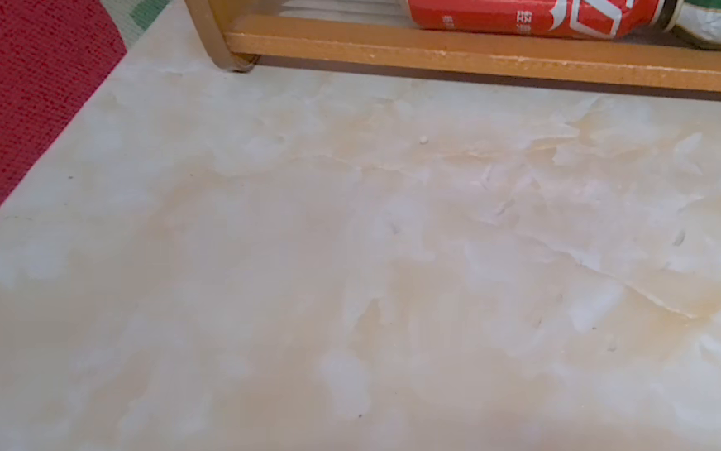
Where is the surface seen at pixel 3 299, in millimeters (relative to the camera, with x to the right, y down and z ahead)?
(-119, 26, 232)

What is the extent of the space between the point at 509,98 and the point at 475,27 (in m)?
0.035

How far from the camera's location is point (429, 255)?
0.210 meters

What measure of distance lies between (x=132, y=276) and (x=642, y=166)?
0.203 m

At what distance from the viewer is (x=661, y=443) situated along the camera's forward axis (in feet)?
0.476

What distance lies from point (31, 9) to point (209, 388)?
0.249 m

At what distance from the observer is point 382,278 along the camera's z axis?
0.677 feet

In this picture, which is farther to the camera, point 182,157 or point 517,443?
point 182,157

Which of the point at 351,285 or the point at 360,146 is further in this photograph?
the point at 360,146

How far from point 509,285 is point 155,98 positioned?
0.637 feet

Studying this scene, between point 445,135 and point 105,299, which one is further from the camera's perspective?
point 445,135

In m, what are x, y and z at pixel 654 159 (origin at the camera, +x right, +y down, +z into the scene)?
(0.127, -0.028, 0.220)

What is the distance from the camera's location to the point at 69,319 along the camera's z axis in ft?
0.724

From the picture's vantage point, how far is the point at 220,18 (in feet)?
0.915

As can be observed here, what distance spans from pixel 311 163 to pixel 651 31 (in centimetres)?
16.0

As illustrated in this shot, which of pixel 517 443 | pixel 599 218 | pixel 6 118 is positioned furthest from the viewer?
pixel 6 118

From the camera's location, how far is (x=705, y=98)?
23.7 centimetres

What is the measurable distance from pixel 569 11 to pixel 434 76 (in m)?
0.075

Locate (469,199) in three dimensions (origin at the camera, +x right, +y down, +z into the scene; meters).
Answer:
(0.045, -0.010, 0.224)

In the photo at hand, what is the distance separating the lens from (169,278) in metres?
0.225

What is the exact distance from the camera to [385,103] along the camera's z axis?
0.896ft

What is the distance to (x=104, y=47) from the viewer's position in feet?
1.312

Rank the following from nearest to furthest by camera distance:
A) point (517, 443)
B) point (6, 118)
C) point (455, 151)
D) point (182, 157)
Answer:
1. point (517, 443)
2. point (455, 151)
3. point (182, 157)
4. point (6, 118)
